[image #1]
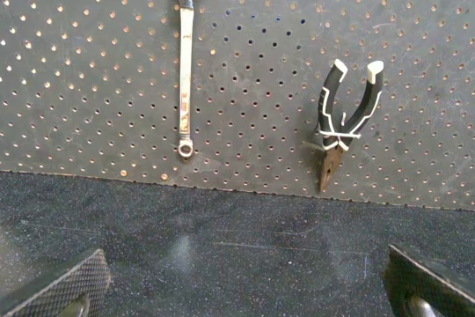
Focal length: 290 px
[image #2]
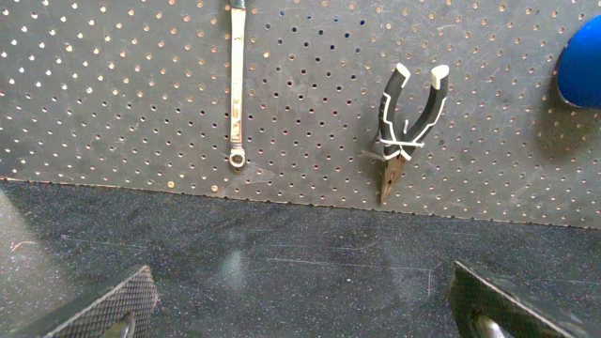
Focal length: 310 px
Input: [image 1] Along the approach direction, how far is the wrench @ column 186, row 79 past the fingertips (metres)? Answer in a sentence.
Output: Depth-wise, along the approach, the wrench @ column 186, row 79 lies in front of the fingers by 0.246 m.
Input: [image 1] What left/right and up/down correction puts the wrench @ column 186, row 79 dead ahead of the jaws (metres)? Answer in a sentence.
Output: The lateral and vertical move bringing the gripper in line with the wrench @ column 186, row 79 is 0.074 m to the left and 0.012 m up.
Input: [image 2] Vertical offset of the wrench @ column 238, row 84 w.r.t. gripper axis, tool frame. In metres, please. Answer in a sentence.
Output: Seen from the wrist camera, the wrench @ column 238, row 84 sits off the gripper axis vertically, at 0.012 m up.
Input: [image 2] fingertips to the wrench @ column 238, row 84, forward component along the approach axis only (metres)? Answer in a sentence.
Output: The forward distance from the fingertips along the gripper's pointing direction to the wrench @ column 238, row 84 is 0.246 m.
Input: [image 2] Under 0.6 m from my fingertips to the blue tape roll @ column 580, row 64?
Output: Yep.
